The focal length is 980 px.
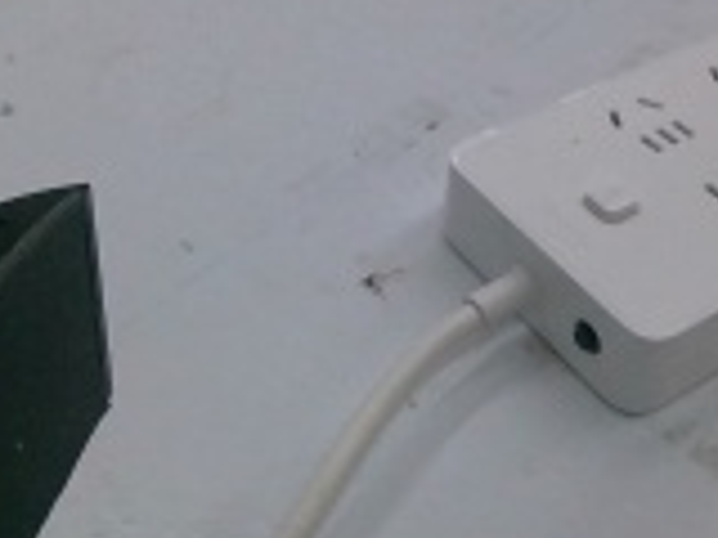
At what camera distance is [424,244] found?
0.29 metres

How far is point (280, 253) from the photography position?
291mm

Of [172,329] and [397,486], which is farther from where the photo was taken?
[172,329]

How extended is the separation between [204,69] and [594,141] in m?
0.15

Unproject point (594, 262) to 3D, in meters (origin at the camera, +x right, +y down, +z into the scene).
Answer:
(0.059, -0.002, 0.244)

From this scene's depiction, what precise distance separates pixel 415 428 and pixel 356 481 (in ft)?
0.07

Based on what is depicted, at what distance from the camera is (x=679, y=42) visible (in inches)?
14.32

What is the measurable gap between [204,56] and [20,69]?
68mm

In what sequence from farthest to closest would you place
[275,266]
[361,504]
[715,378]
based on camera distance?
[275,266]
[715,378]
[361,504]

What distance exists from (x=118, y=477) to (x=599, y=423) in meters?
0.12

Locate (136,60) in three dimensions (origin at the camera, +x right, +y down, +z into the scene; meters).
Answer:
(-0.083, -0.079, 0.365)

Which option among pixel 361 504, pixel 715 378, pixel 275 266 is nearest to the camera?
pixel 361 504

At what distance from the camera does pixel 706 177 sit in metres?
0.27

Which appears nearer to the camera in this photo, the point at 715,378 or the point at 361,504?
the point at 361,504

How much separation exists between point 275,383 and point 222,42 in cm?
16.6

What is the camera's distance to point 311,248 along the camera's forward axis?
11.51 inches

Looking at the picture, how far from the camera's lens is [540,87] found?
34.6cm

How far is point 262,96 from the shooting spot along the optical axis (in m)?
0.35

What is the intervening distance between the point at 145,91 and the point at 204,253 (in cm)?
8.9

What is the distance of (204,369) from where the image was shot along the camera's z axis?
261mm

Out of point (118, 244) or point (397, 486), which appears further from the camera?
point (118, 244)

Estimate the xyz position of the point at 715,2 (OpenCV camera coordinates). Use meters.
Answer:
(0.144, -0.108, 0.384)

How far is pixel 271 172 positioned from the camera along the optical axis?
317 mm
